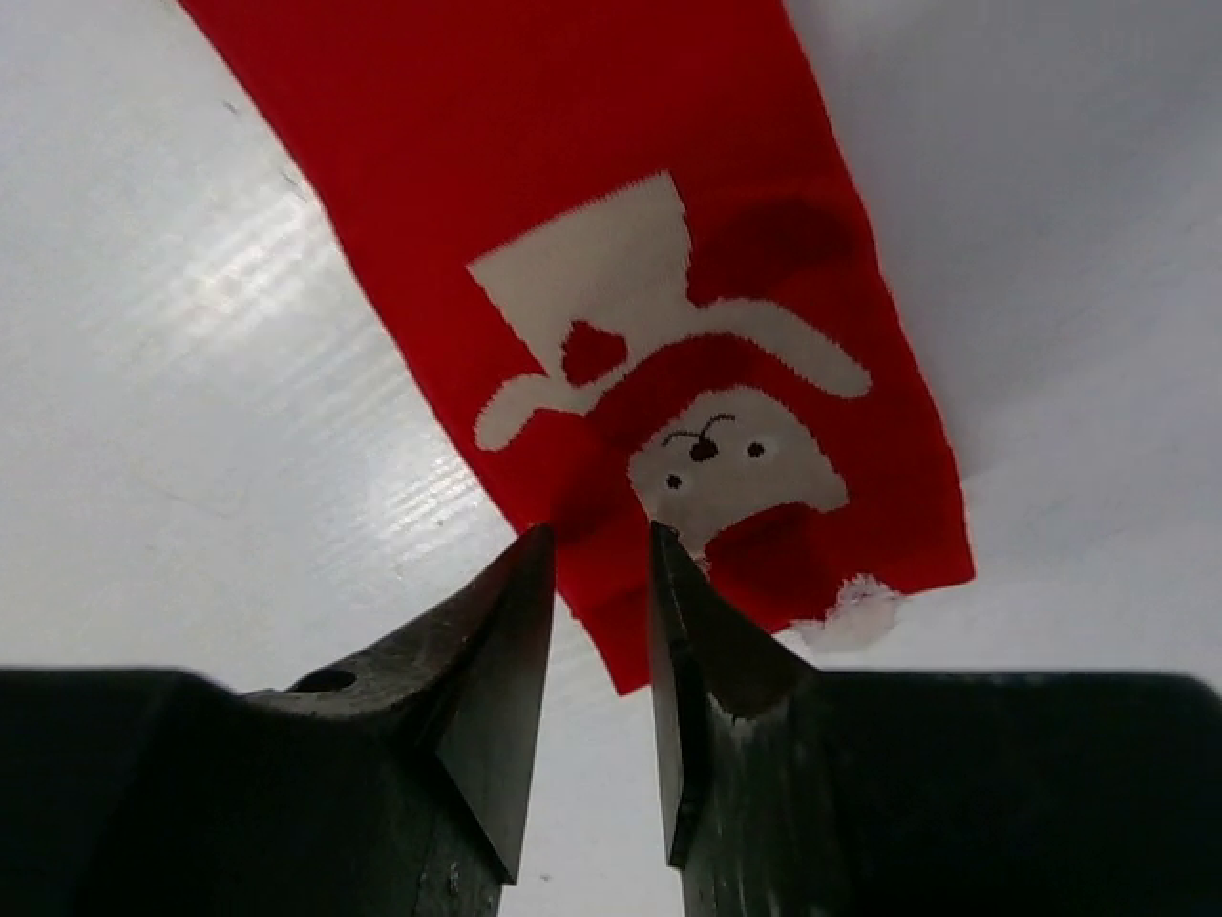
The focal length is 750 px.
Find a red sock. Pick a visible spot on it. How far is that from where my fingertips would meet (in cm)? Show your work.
Where the fingertips would meet: pixel (599, 548), depth ≈ 14.9 cm
Red sock: pixel (592, 201), depth ≈ 11.8 cm
Forward = object depth - fingertip depth = 11.8 - 14.9 = -3.1 cm
Right of the fingertips ≈ 0.0 cm
Down from the fingertips ≈ -5.8 cm
Distance = √(forward² + right² + down²) = √((-3.1)² + 0.0² + (-5.8)²) = 6.6 cm
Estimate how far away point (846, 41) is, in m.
0.116
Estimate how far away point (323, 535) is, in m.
0.168
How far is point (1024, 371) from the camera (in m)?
0.140
